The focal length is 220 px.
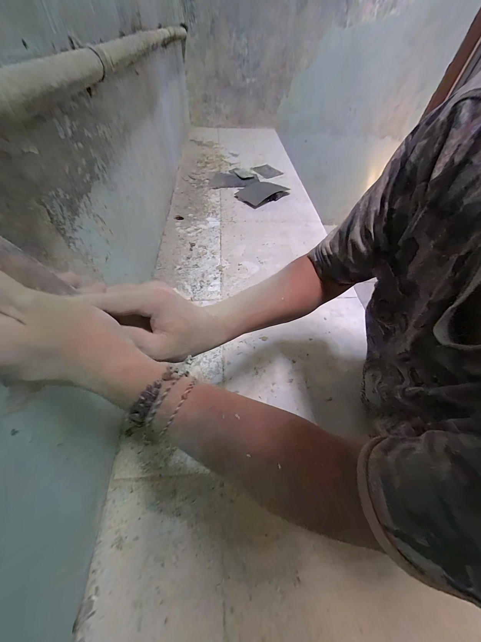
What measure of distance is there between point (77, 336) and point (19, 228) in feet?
0.579

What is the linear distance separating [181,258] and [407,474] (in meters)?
0.703

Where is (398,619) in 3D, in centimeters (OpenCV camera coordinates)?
(21.2, 40.0, 29.1)

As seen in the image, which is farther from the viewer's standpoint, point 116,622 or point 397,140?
point 397,140

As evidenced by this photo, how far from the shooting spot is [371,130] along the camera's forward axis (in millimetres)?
1642

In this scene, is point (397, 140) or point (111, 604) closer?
point (111, 604)

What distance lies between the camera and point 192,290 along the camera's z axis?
0.629 metres

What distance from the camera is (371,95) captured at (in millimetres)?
1491

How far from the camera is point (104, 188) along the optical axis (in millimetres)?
387

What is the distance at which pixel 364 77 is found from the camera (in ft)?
4.695

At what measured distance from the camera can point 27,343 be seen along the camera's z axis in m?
0.131

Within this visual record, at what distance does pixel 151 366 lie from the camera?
0.168 m

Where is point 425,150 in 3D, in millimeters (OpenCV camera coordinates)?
(165, -153, 194)

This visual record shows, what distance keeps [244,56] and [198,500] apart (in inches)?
82.40

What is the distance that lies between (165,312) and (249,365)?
1.093ft

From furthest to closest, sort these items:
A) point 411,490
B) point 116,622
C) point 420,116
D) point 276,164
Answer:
1. point 420,116
2. point 276,164
3. point 116,622
4. point 411,490

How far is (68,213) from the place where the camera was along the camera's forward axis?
292mm

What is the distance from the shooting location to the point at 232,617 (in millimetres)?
291

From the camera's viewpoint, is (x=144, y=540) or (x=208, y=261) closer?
(x=144, y=540)

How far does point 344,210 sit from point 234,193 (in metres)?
1.552

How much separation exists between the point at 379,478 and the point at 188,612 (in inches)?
13.86

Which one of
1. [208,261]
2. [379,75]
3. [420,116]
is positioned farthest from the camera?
[420,116]

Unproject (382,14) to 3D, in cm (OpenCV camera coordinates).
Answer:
(81.1, -175.4, 124.3)
